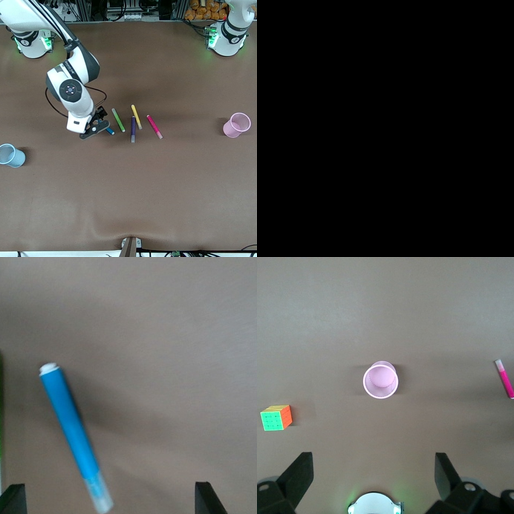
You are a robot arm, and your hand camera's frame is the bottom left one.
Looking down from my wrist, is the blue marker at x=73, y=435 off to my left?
yes
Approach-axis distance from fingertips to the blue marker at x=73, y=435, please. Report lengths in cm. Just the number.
7
